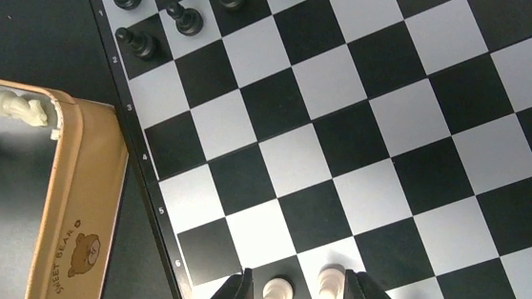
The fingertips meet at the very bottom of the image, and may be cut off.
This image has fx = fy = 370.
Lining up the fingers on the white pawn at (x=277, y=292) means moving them 9 millimeters to the left and 72 millimeters down.
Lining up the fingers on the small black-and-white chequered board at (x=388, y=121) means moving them 47 millimeters to the right and 7 millimeters up.
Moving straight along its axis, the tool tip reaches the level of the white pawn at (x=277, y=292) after 71 millimeters.
